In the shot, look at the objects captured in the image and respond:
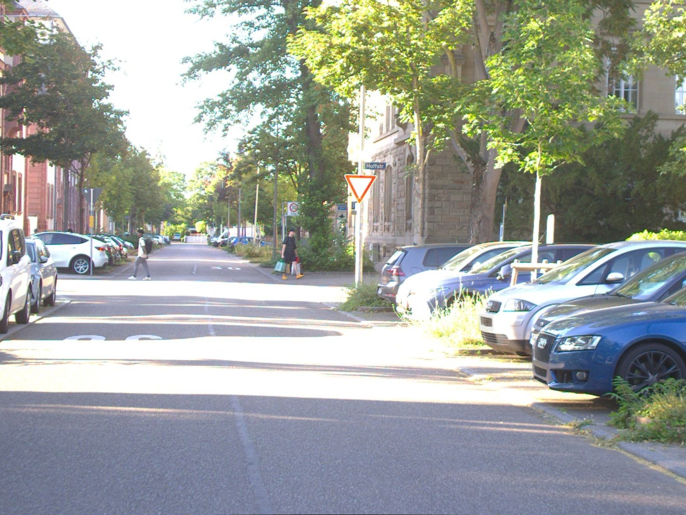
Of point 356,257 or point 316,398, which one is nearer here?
point 316,398

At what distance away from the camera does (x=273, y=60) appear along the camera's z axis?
5851 cm

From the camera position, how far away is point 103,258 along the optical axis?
54.6 meters

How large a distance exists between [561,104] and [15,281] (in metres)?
8.61

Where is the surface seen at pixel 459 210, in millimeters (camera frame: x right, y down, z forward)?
(4946, -1997, 62571)

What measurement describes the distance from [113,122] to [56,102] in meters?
4.11

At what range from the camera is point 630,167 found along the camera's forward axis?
53.4 metres

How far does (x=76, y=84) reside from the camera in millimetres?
59173

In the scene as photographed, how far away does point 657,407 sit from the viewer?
480 inches

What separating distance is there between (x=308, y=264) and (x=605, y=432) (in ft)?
141

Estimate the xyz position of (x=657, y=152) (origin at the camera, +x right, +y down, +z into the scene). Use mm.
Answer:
(11152, -3699, 52186)

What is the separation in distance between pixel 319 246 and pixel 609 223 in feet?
40.1

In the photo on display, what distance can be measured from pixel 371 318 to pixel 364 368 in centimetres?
1124

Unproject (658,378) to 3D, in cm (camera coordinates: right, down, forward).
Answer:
(285, 109, 1329)

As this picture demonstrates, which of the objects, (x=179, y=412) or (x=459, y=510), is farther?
(x=179, y=412)

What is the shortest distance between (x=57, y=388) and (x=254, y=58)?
48.8 metres

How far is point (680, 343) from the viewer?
522 inches

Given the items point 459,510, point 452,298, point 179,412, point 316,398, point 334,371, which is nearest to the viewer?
point 459,510

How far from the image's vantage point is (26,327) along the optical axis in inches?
948

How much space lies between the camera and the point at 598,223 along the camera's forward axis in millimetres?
54401

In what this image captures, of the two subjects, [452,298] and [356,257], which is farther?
[356,257]

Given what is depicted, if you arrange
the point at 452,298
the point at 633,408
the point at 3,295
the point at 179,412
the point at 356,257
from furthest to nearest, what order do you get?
the point at 356,257 > the point at 452,298 > the point at 3,295 > the point at 179,412 > the point at 633,408

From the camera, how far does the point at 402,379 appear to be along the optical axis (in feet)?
54.7
